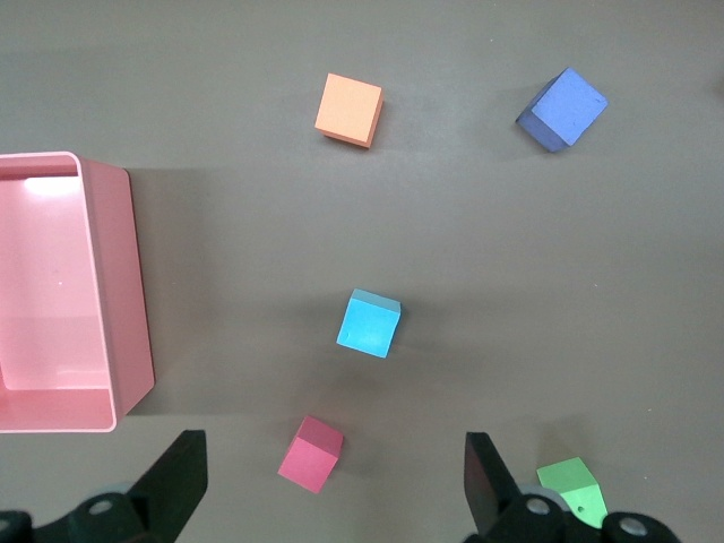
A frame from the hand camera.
**Relative to the hand, does the block near x=569, y=104 fall on the left or right?
[A] right
[B] left**
[A]

**How much higher or lower than the tool line is the block near x=569, y=104, as seen by the wrist camera?
[A] up: 21.8 centimeters
[B] down: 21.8 centimeters**
[A]

**how far ahead along the gripper direction is the block near x=569, y=104
[A] 8.7 centimeters
[B] 60.9 centimeters
[C] 16.7 centimeters
[D] 31.9 centimeters**
[D]

